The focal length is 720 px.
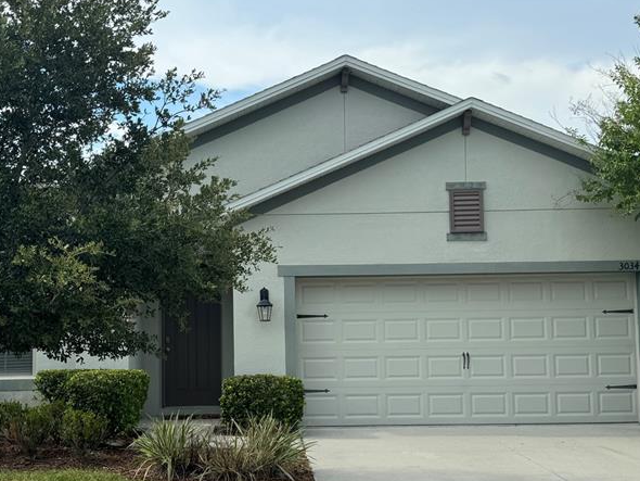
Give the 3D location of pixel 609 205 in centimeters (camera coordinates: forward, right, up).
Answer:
(1149, 446, 51)

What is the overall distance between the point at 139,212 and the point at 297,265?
5.61 m

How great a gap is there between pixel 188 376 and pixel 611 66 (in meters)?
8.33

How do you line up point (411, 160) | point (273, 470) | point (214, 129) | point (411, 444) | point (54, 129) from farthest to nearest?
point (214, 129)
point (411, 160)
point (411, 444)
point (273, 470)
point (54, 129)

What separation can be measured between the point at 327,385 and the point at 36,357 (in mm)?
4692

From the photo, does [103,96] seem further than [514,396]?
No

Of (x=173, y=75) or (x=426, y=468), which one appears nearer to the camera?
(x=173, y=75)

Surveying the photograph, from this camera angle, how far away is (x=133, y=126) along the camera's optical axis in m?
6.41

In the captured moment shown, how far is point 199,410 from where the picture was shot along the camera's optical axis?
1226 cm

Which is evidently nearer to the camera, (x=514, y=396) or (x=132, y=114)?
(x=132, y=114)

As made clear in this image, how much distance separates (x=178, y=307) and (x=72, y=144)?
175cm

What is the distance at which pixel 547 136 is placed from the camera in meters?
11.3

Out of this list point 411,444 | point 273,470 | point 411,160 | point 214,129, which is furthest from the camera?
point 214,129

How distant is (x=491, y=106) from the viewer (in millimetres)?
11160

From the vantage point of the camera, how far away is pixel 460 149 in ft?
37.5

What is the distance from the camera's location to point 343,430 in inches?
422

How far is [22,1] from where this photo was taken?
5.81 metres

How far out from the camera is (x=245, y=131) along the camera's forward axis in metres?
14.1

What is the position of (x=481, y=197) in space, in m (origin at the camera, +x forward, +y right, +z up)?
(11.36, 2.47, 0.65)

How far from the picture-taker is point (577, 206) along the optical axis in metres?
11.4

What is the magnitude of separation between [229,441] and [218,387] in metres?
4.00

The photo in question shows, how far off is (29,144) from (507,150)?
766cm

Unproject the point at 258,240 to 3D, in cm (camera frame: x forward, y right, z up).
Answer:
(695, -60, -1)
